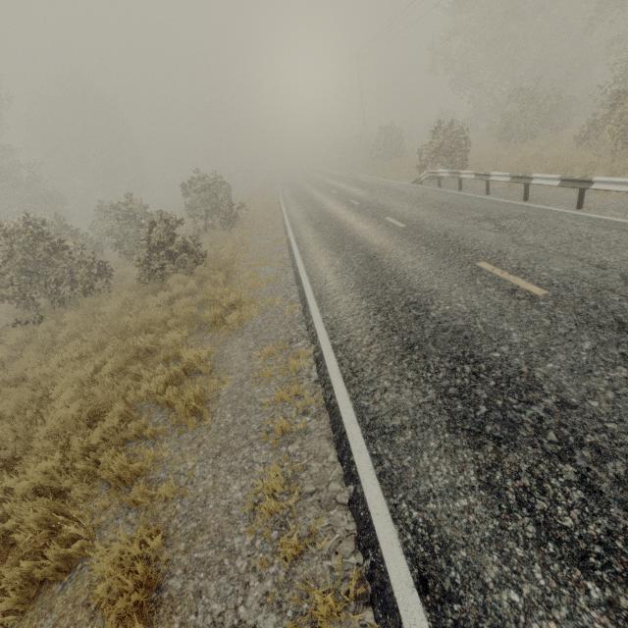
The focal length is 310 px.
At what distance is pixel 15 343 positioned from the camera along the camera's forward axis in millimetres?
10117

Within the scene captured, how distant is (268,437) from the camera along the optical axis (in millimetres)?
4242

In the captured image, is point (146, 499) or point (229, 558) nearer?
point (229, 558)

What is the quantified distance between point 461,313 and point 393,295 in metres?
1.47

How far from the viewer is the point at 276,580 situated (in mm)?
2783

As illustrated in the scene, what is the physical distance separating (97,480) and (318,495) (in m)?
3.27

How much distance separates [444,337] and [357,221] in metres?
8.72

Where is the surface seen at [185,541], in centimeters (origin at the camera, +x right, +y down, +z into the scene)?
(-134, 237, 328)

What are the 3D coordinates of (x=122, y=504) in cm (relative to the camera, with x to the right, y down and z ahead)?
(-236, 235, 387)

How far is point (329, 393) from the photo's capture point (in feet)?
14.9

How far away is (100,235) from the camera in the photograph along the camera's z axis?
24266mm

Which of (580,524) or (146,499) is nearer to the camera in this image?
(580,524)

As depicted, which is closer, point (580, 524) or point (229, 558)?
point (580, 524)

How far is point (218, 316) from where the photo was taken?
770 centimetres

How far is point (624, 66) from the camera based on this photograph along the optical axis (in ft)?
48.4

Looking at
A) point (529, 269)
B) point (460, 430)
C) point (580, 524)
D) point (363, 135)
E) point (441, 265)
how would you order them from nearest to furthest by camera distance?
point (580, 524) < point (460, 430) < point (529, 269) < point (441, 265) < point (363, 135)

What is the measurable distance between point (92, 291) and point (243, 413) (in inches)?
429

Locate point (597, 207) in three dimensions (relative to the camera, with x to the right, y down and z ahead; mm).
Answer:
(7691, -2893, 8531)

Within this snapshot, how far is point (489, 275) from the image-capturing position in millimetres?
6086

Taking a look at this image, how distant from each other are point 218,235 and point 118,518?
1433 centimetres

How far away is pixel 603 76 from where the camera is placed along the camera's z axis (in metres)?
29.4

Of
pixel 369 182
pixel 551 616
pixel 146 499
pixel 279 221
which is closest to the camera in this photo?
pixel 551 616
